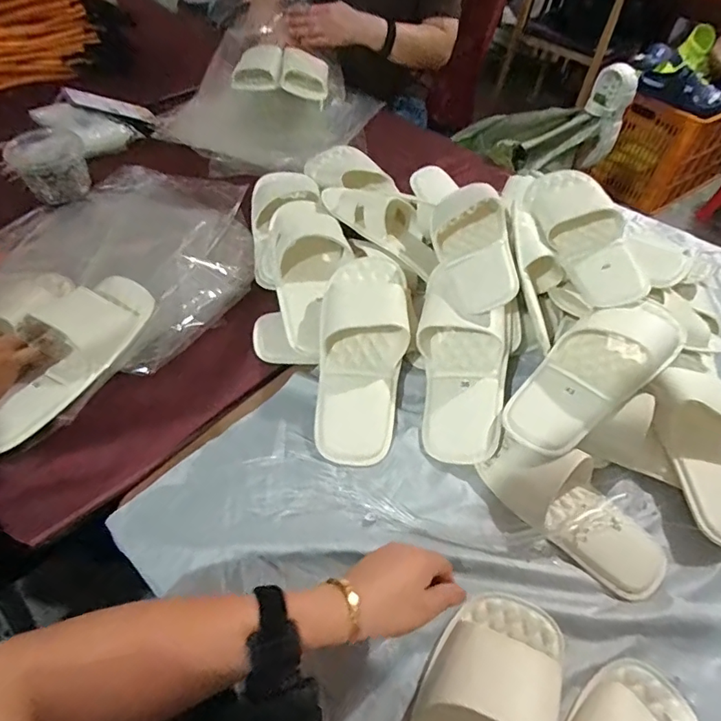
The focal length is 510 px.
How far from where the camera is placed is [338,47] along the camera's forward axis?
109.9cm

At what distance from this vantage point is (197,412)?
61.5cm

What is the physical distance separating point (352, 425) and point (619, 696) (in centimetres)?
34.9

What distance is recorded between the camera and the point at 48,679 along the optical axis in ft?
0.985

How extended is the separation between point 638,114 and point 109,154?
6.329 ft

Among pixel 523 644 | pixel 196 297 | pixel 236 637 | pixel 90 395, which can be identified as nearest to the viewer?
pixel 236 637

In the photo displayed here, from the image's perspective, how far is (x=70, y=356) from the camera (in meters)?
0.627

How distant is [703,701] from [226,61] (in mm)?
1242

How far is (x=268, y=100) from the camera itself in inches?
39.47

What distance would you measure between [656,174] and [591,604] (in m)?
2.039

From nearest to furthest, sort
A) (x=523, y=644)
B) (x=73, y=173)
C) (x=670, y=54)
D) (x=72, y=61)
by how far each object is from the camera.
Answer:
(x=523, y=644), (x=73, y=173), (x=72, y=61), (x=670, y=54)

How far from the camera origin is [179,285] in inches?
27.00

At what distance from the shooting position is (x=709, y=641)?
0.477 metres

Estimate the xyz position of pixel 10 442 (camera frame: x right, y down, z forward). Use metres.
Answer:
(-0.385, 0.090, 0.560)

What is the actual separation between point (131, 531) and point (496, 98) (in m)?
2.510

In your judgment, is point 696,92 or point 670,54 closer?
point 696,92

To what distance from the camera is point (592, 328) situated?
1.999 ft

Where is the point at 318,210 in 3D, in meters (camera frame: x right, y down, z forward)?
(-0.067, -0.236, 0.802)

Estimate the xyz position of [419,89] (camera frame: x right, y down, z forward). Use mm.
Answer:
(159, -727, 1365)

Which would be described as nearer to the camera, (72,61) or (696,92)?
(72,61)

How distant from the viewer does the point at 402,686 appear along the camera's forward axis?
439 millimetres

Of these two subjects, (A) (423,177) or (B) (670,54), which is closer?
(A) (423,177)

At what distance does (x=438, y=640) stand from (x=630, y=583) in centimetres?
20.3
